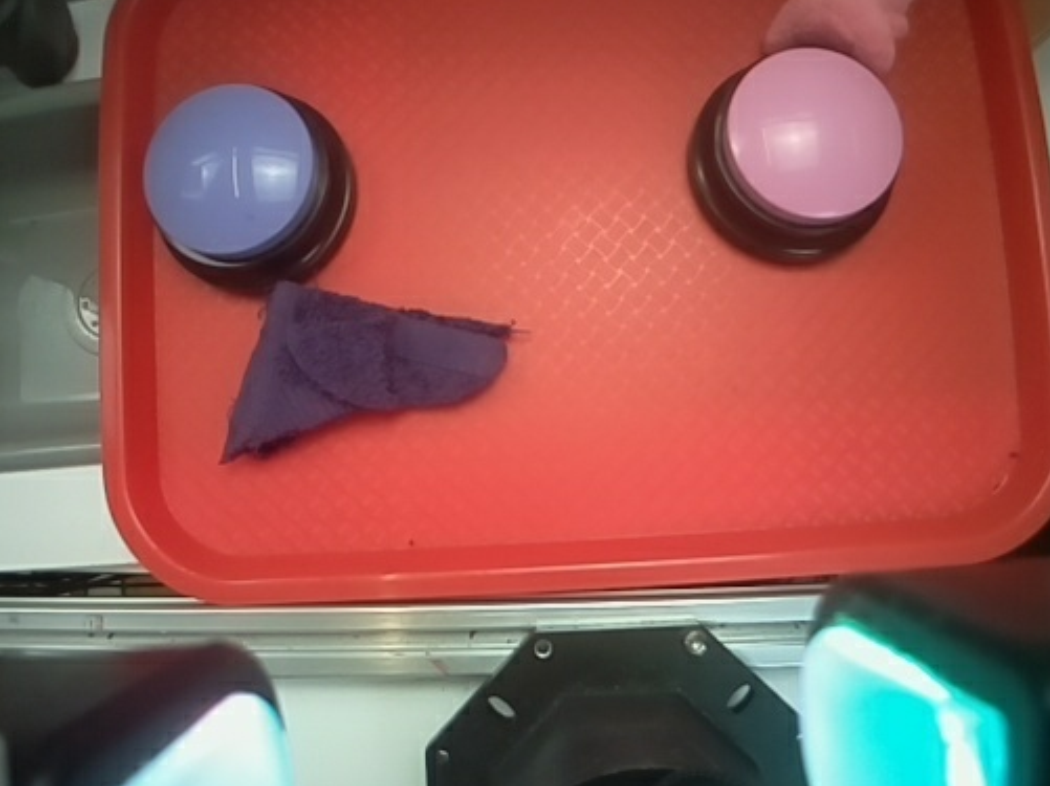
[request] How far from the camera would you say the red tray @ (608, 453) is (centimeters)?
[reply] 28.7 centimeters
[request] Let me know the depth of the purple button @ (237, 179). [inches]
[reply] 10.2 inches
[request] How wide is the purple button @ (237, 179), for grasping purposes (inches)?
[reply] 2.8 inches
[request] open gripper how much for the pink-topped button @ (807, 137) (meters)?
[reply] 0.069 meters
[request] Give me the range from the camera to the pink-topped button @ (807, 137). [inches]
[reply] 10.1 inches
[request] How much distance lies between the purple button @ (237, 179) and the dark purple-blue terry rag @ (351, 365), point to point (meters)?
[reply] 0.083 meters
